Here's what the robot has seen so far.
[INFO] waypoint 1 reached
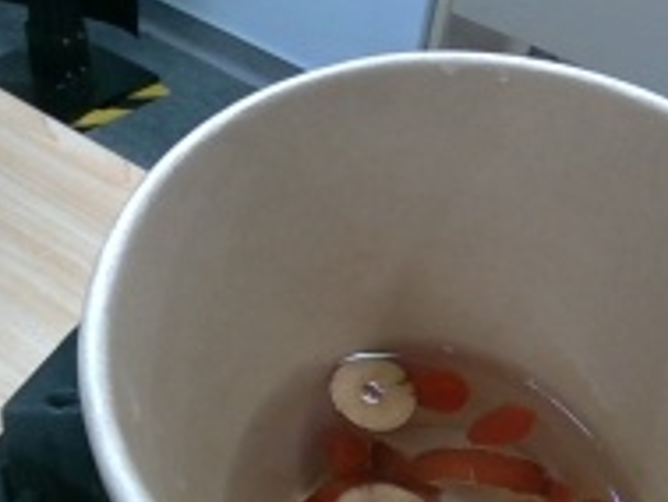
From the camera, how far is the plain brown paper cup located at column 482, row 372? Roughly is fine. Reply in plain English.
The plain brown paper cup located at column 482, row 372 sits about 137mm away.
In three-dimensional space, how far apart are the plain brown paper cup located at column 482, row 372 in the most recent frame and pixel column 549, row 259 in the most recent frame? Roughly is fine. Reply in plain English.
It comes to 30mm.
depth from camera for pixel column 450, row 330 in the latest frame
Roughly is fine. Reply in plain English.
Roughly 136mm from the viewpoint.
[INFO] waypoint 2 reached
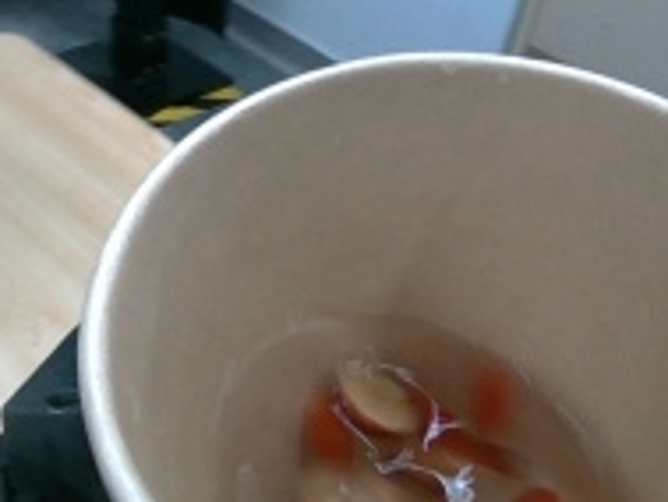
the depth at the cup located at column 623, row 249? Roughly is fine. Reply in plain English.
104mm from the camera.
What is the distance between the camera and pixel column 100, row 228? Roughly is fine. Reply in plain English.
The camera is 509mm from pixel column 100, row 228.
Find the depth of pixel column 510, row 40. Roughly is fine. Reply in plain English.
I'd say 1510mm.
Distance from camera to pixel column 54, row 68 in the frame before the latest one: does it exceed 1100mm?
Yes
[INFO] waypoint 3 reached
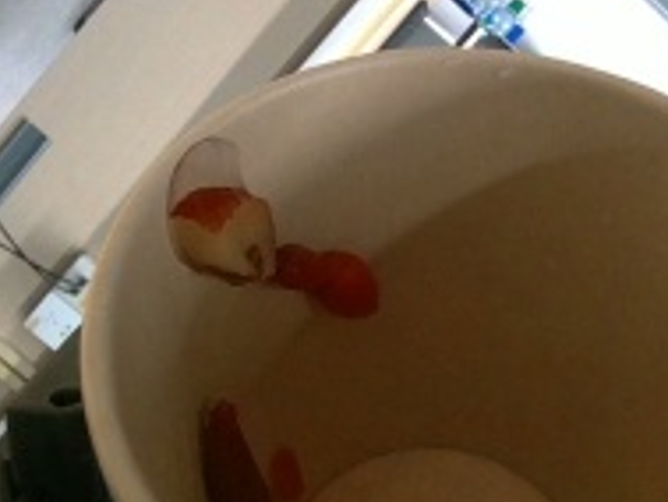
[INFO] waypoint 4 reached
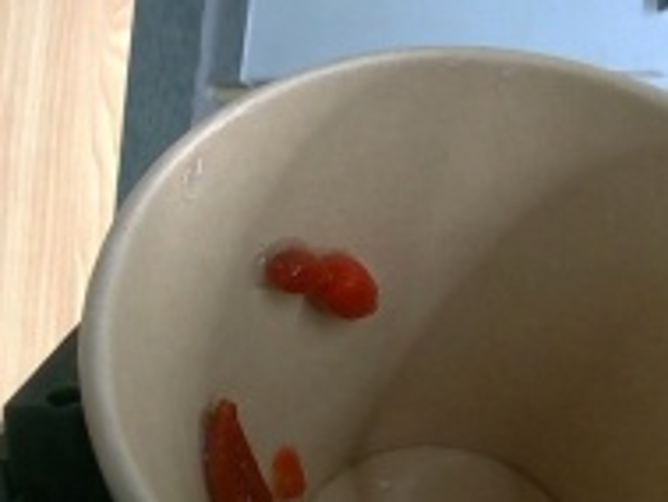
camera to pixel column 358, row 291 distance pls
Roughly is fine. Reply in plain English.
Estimated at 115mm.
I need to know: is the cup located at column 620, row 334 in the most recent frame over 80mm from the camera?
Yes
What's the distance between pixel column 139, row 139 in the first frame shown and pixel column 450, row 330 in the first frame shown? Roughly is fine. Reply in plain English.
They're about 1586mm apart.
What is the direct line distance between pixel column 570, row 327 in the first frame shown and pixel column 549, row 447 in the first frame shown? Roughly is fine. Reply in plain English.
My estimate is 23mm.
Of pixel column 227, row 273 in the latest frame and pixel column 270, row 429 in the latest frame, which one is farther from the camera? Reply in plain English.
That would be pixel column 270, row 429 in the latest frame.
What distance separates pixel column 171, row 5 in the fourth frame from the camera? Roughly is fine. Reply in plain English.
The camera is 1538mm from pixel column 171, row 5 in the fourth frame.
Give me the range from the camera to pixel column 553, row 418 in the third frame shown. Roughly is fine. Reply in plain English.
It's about 133mm away.
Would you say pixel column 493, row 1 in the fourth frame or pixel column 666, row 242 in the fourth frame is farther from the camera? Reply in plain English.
Farther: pixel column 493, row 1 in the fourth frame
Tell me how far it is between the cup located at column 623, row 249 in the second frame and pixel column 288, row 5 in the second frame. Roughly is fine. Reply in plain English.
approx 1872mm
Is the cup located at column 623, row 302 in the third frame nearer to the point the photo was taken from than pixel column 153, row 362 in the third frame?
No
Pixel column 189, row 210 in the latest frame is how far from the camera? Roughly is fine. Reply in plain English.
Close to 85mm.
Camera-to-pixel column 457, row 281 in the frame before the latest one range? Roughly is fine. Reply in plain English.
Around 122mm.
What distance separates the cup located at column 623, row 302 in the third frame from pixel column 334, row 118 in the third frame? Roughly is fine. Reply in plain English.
Somewhere around 48mm.
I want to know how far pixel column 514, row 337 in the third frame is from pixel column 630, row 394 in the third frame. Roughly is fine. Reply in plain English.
Just about 22mm.
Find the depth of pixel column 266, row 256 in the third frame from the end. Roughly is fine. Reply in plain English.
Maybe 104mm.
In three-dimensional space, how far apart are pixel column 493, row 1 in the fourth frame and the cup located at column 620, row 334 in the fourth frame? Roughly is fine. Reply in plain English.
About 1451mm.
